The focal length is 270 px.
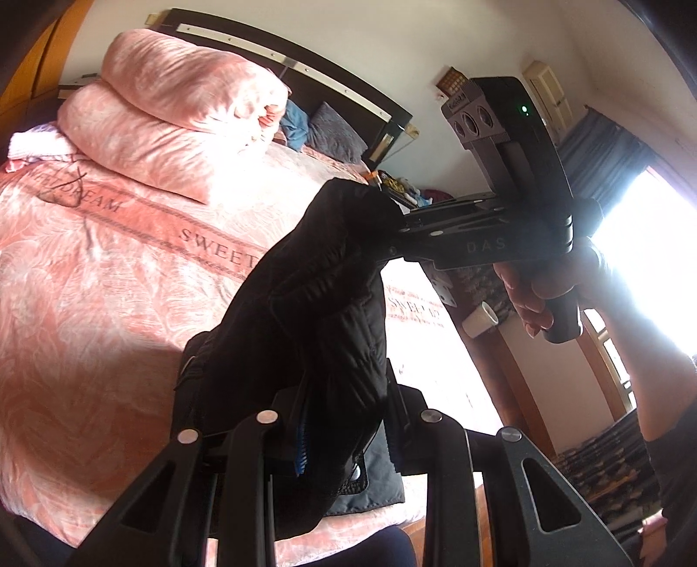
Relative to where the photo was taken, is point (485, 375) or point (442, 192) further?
point (442, 192)

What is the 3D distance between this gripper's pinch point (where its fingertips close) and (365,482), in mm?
274

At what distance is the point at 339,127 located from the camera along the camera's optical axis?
1488 mm

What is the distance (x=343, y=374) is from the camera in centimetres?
9.0

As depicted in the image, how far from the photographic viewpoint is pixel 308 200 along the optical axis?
36.74 inches

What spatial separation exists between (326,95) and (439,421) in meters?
1.922

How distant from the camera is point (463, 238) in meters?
0.110

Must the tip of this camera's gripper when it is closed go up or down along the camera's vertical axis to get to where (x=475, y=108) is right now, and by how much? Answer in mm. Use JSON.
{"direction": "up", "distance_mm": 144}

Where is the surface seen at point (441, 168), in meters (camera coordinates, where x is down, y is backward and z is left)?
(-1.147, -2.103, -0.840)

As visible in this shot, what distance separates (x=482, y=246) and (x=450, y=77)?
88.62 inches

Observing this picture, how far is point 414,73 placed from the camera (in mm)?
1418

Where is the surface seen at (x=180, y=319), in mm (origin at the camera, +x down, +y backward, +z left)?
(38, -368, 271)

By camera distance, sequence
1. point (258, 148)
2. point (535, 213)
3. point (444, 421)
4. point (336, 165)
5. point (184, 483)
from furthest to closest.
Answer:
1. point (336, 165)
2. point (258, 148)
3. point (535, 213)
4. point (444, 421)
5. point (184, 483)

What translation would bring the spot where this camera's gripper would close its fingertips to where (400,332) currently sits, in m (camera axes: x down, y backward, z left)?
(0.064, -0.581, -0.142)

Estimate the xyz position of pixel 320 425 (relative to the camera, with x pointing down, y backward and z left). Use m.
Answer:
(0.047, -0.089, 0.010)

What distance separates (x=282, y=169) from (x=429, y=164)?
1.565m

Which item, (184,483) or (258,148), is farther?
(258,148)

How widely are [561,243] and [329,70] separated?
74.97 inches

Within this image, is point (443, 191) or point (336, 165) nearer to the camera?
point (336, 165)

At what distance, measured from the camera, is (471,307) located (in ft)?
8.296

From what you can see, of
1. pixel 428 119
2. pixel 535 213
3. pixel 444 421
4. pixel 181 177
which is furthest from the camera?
pixel 428 119

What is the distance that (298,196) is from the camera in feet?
2.986

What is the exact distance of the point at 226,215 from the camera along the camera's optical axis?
60.7cm

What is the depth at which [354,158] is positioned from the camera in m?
1.551

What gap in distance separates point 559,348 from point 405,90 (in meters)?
2.449

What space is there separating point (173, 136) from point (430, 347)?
2.975 feet

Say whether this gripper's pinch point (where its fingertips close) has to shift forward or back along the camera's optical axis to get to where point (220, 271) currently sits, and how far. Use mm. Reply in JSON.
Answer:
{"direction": "forward", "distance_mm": 355}
